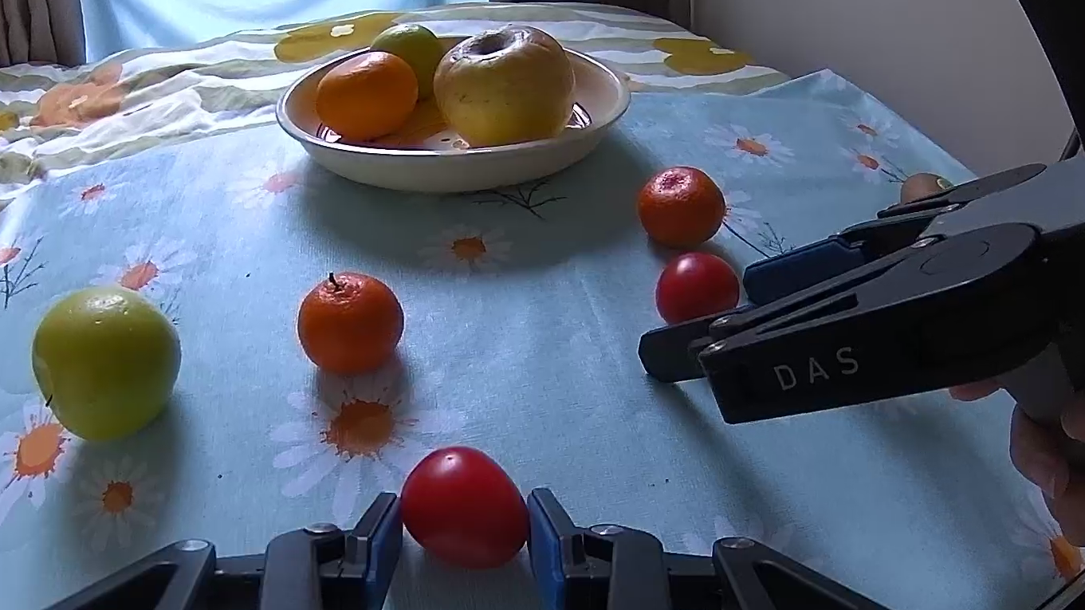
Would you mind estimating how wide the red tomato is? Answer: About 3.4 cm across.
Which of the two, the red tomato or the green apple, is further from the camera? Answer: That's the green apple.
